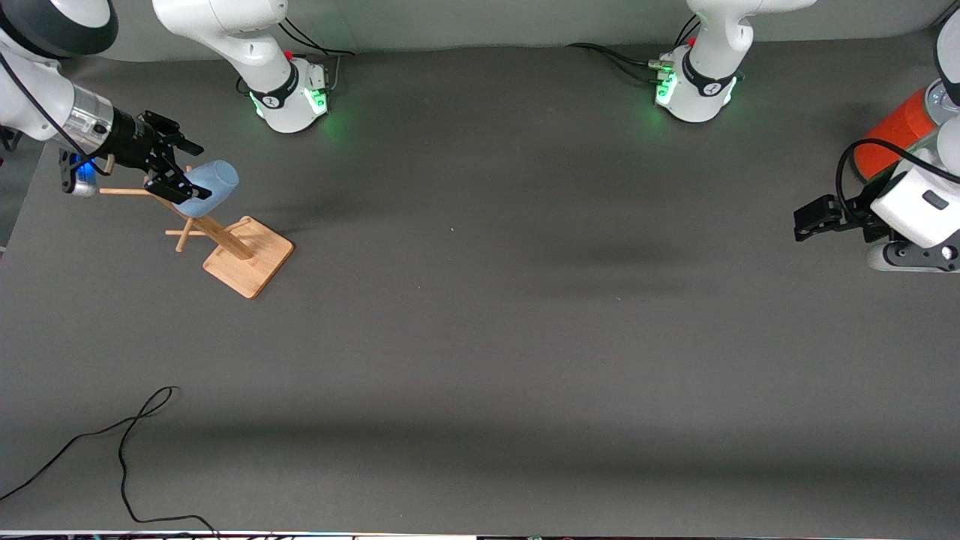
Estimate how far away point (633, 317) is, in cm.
106.0
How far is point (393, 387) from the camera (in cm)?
103.0
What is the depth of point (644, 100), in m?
1.253
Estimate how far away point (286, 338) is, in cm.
107.1
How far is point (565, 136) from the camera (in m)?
1.230
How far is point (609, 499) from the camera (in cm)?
93.7
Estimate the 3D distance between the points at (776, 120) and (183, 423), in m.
1.532
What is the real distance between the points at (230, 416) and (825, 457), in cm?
118.8
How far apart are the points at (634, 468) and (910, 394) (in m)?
0.575
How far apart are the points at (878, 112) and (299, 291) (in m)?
1.468
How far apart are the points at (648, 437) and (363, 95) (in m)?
1.074
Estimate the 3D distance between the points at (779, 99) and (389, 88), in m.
1.005
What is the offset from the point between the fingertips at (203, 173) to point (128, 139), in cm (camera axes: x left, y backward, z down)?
2.0, 14.9, -1.7
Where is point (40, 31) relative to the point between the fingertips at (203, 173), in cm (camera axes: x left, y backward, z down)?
0.9, 29.8, -9.6
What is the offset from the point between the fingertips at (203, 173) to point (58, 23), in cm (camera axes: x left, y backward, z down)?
-0.9, 29.7, -10.5
